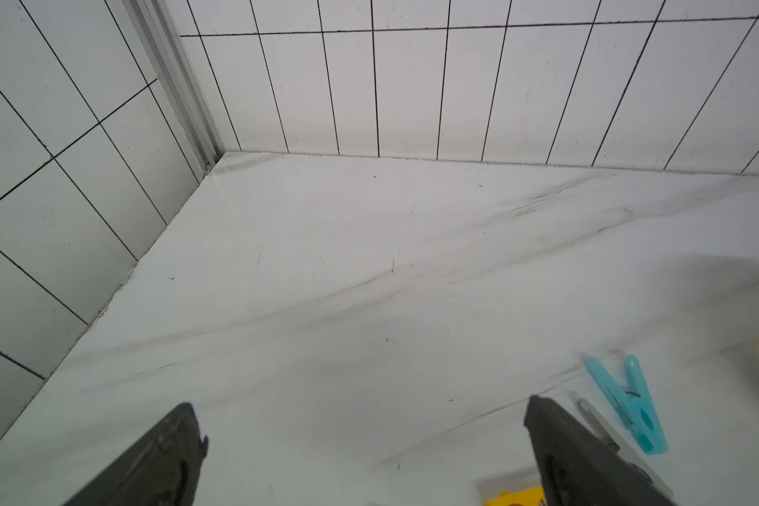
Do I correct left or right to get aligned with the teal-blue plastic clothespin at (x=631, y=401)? right
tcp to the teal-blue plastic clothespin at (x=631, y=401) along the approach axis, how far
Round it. 8 cm
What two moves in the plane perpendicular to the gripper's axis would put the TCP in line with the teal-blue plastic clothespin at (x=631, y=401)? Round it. right: 18 cm, then down: 10 cm
